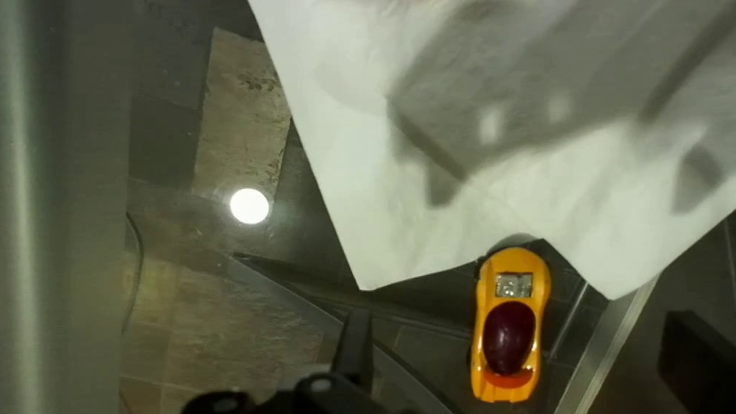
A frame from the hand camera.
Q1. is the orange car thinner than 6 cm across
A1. Yes.

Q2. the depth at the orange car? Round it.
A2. Close to 22 cm.

